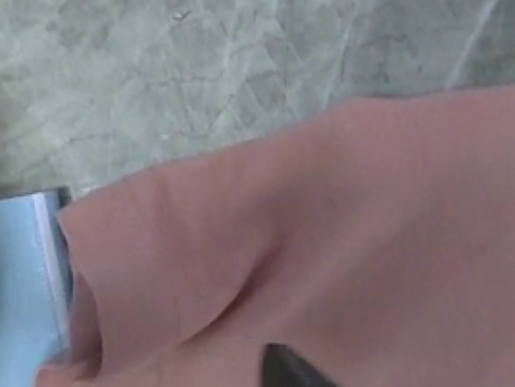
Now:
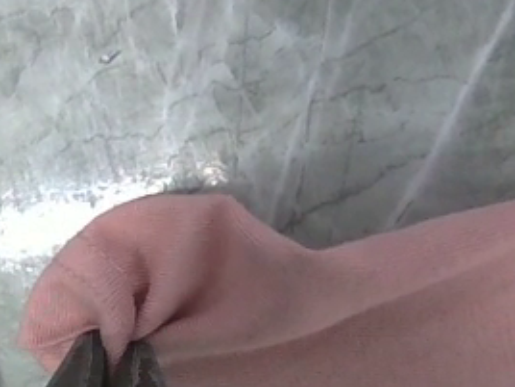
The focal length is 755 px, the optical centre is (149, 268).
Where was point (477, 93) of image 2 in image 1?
[482, 40]
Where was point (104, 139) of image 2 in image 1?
[176, 82]
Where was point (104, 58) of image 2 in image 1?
[178, 16]
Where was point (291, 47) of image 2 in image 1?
[329, 5]
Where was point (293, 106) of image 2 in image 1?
[331, 53]
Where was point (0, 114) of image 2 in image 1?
[92, 63]
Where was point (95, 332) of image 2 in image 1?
moved
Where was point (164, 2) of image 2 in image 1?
out of view
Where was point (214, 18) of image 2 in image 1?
out of view
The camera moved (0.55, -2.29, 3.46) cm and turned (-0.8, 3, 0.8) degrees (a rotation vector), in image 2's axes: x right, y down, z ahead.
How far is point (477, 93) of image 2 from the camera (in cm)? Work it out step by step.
Same point in image 1: (482, 40)
Lens distortion: small
With the camera's turn undone = (482, 40) rotated by (0.8, -3, -0.8) degrees = (434, 29)
Disparity in y = 29 - 93 = -64 px
Pixels from centre = 29 - 268 = -239 px
Depth = (focal length · move down - pixels from centre · move ahead) / disparity = (755 · (-2.29) - (-239) · 3.46) / (-64) = (-1728.95 - (-826.94)) / (-64) = -902.01 / (-64) = 14.1 cm
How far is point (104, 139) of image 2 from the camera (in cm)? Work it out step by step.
Same point in image 1: (176, 82)
Lens distortion: small
With the camera's turn undone = (176, 82) rotated by (0.8, -3, -0.8) degrees = (134, 71)
Disparity in y = 71 - 139 = -68 px
Pixels from centre = 71 - 268 = -197 px
Depth = (focal length · move down - pixels from centre · move ahead) / disparity = (755 · (-2.29) - (-197) · 3.46) / (-68) = (-1728.95 - (-681.62)) / (-68) = -1047.33 / (-68) = 15.4 cm
